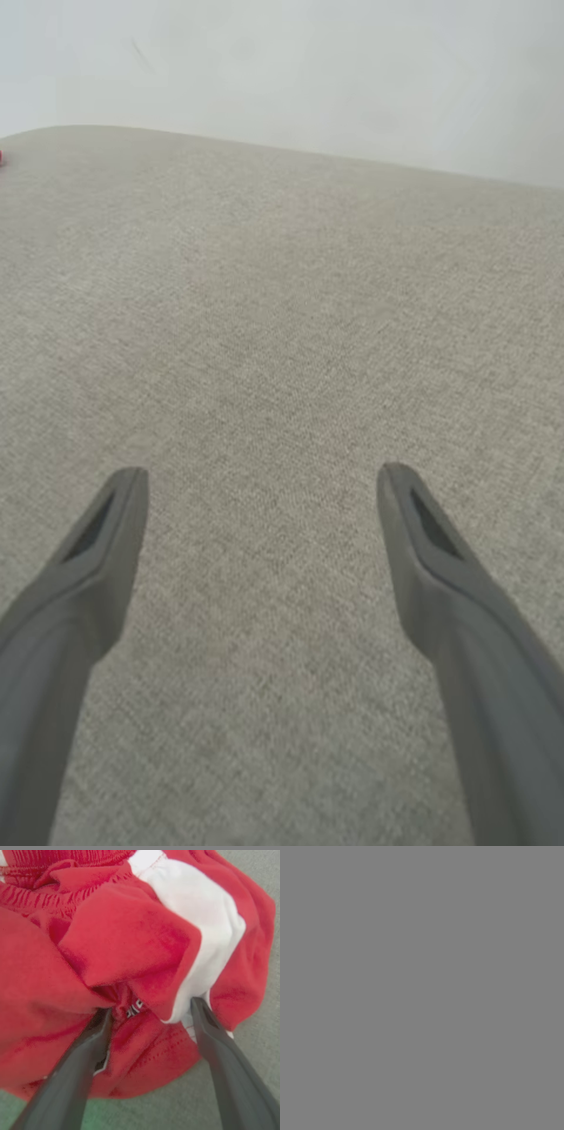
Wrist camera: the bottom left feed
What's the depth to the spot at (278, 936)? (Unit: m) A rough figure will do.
Looks like 0.10 meters.
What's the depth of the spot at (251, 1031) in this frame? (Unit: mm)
Its depth is about 84 millimeters.
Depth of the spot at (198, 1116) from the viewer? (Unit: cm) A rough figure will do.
It's 7 centimeters away.
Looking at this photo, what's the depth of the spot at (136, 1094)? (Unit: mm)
The camera is 74 millimeters from the spot at (136, 1094).
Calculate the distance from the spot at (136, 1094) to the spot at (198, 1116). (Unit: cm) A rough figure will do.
Just about 3 centimeters.
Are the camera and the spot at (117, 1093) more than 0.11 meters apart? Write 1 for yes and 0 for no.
0
